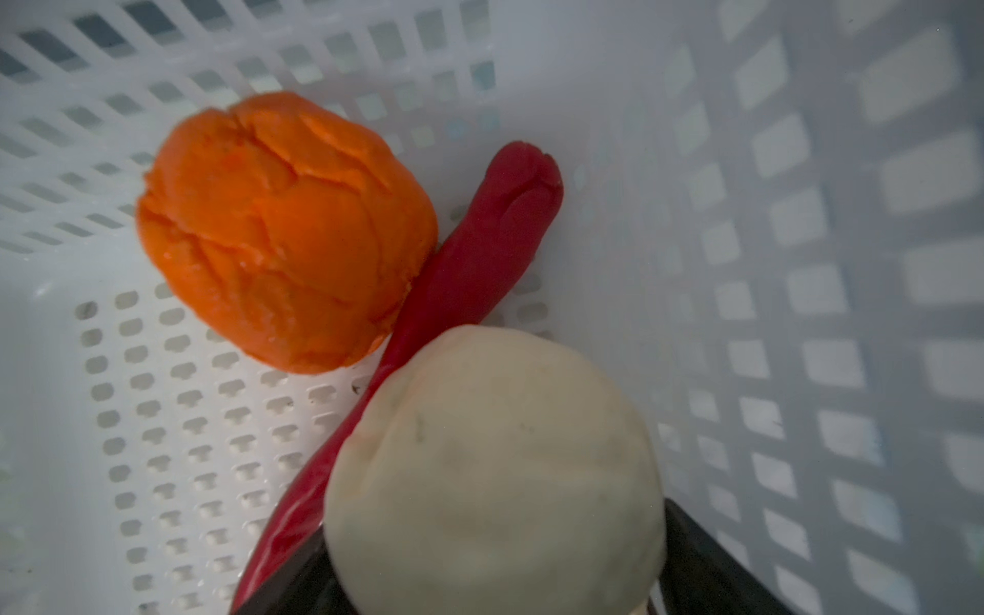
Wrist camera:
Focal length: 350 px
Moving the red chili near [483, 259] toward the white basket near [172, 445]: is that a move to the left or to the right in this view?
Answer:
left
In the picture, does the path from the white basket near [172, 445] to the red chili near [483, 259] go down or up?
Answer:
up
